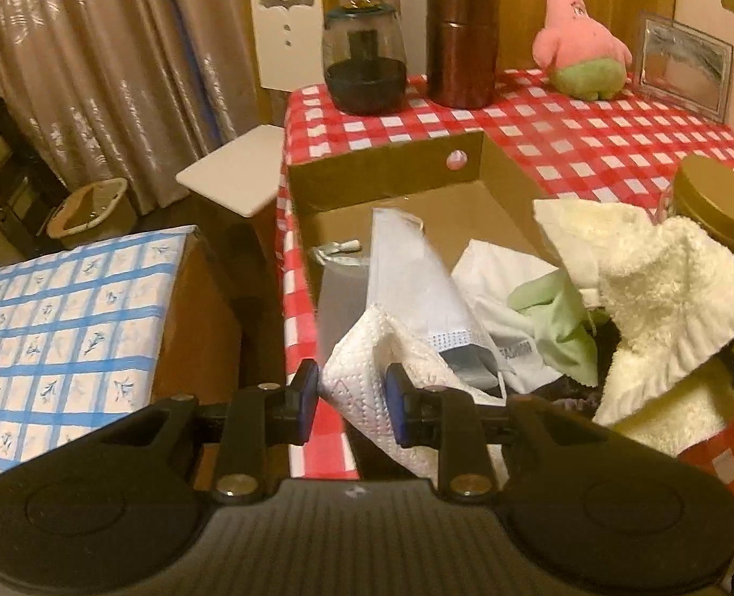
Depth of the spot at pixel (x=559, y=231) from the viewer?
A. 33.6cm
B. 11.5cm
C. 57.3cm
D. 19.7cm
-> D.
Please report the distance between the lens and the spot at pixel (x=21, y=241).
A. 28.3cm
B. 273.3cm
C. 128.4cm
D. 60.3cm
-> C.
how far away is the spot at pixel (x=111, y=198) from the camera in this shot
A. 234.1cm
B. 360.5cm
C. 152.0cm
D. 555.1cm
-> C.
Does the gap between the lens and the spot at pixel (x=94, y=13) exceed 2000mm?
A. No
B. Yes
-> A.
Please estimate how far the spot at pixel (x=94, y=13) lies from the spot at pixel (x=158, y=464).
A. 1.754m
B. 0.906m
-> A.
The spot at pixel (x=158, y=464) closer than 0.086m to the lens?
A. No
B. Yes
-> B.
